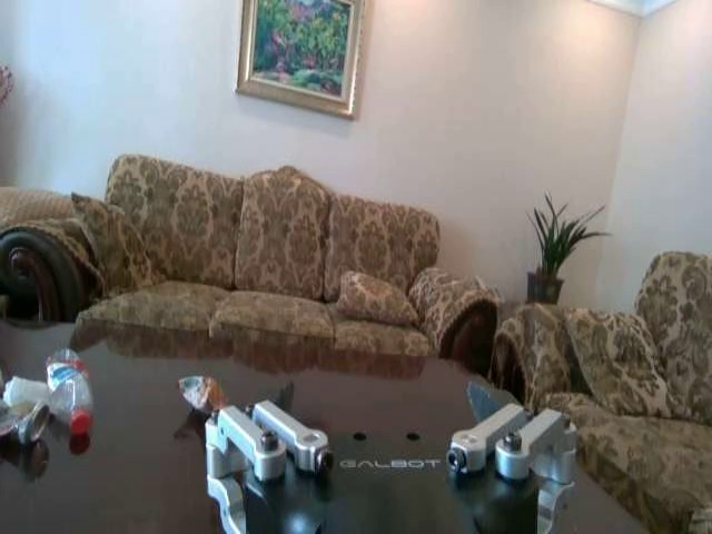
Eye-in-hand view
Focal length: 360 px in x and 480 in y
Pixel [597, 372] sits 1308 millimetres from the camera.
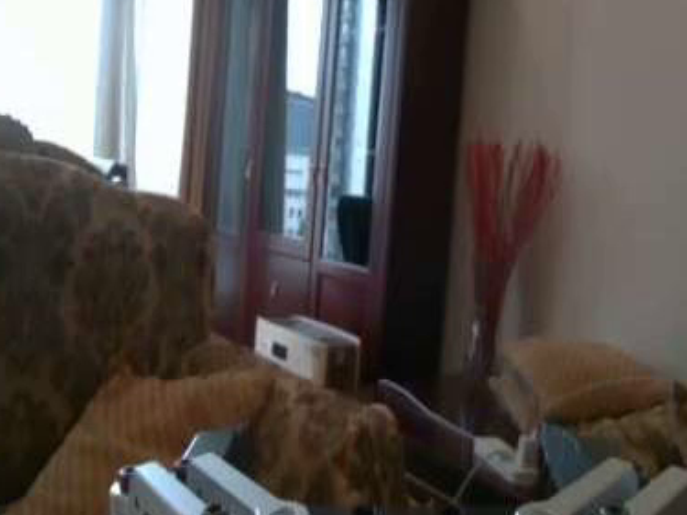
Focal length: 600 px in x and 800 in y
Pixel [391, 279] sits 2354 millimetres from the camera.
